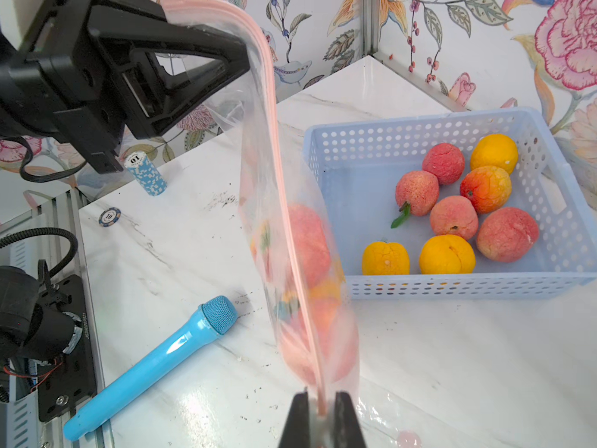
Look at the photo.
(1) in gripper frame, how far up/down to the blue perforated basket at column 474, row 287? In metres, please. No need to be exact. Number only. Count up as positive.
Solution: -0.10
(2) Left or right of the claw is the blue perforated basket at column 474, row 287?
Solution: right
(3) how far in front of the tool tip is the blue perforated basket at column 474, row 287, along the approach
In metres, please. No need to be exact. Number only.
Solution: 0.22
